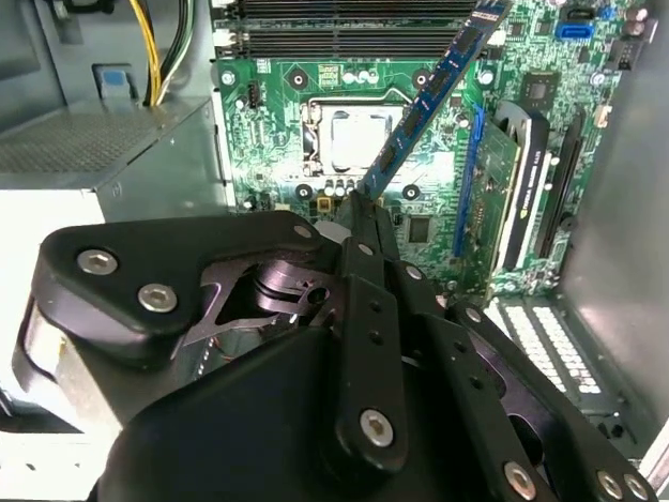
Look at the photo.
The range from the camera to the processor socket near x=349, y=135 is 27.0 cm.
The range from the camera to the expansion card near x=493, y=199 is 23.6 cm.
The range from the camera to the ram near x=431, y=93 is 16.6 cm.
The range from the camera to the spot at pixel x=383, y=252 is 13.6 cm.
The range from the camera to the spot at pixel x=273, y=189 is 29.8 cm.
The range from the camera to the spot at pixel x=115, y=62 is 26.6 cm.
